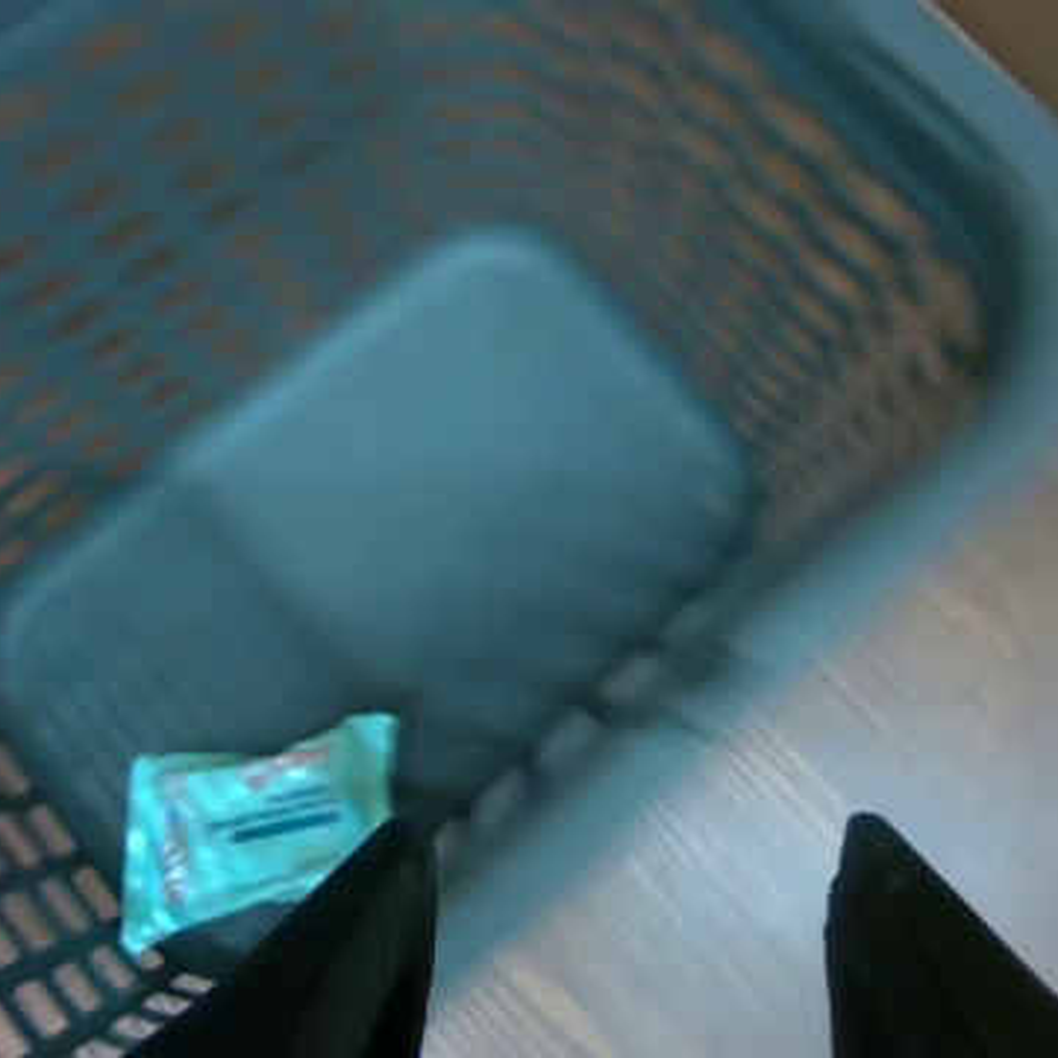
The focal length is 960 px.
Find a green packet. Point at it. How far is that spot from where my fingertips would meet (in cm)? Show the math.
Where the fingertips would meet: pixel (606, 870), depth: about 9.5 cm
Green packet: pixel (248, 824), depth: about 41.2 cm
Ahead = object depth - fingertip depth = 41.2 - 9.5 = 31.7 cm
Right of the fingertips: about -15.8 cm
Down from the fingertips: about 9.3 cm
Straight-line distance = sqrt(ahead^2 + right^2 + down^2) = sqrt(31.7^2 + (-15.8)^2 + 9.3^2) = 36.6 cm
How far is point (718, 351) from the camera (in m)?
0.429
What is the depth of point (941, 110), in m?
0.236
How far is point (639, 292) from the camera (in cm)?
45.7
